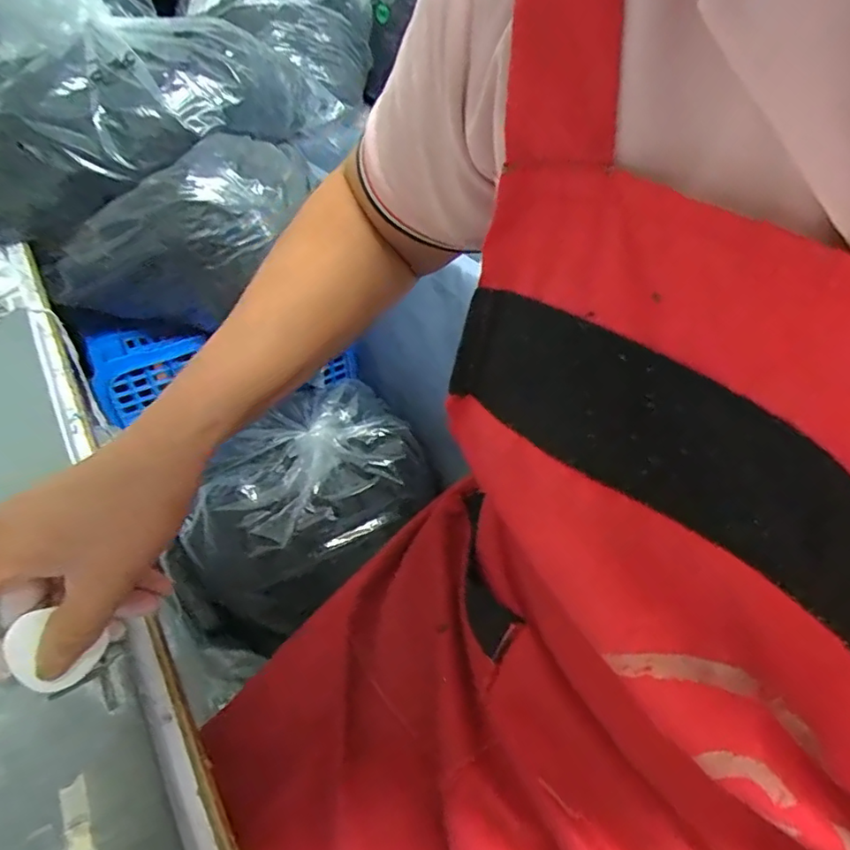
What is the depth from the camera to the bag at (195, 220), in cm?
76.5
